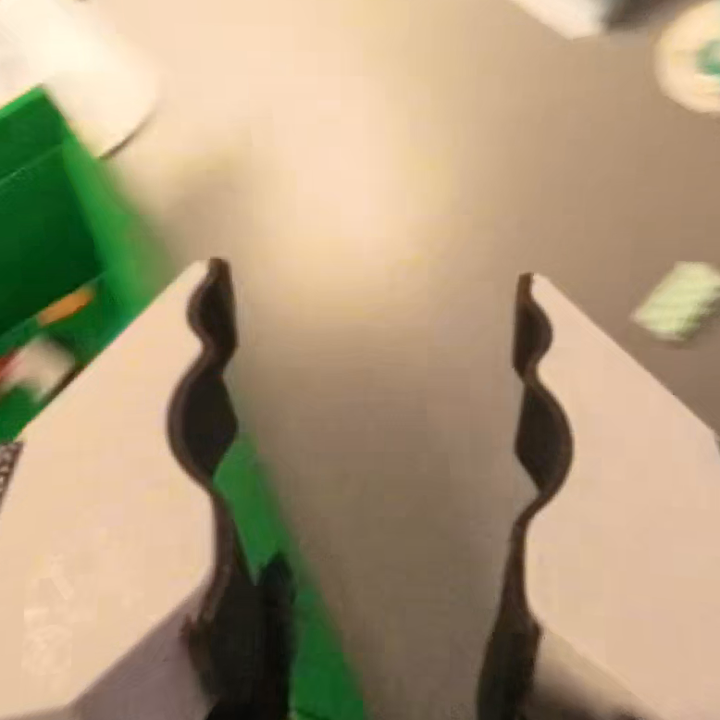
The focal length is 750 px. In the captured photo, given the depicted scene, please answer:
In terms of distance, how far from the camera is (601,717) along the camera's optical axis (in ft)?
0.22

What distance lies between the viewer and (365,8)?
396 millimetres

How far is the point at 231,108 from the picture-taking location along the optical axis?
1.319ft

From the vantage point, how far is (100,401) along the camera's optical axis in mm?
99

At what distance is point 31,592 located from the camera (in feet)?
0.24

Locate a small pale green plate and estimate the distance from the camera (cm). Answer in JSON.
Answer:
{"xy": [686, 303], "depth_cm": 29.5}

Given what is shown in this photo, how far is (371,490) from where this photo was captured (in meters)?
0.31

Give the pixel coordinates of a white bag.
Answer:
(22, 81)

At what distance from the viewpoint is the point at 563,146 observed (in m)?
0.34

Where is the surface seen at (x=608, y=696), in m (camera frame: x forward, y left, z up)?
(0.065, -0.022, -0.029)

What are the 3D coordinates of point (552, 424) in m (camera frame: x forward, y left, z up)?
(0.098, -0.025, -0.009)

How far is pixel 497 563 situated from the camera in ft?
0.94
